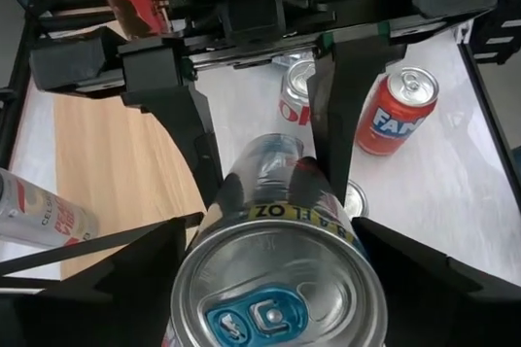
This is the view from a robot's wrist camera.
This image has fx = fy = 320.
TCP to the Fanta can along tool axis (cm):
24.6
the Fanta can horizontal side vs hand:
right
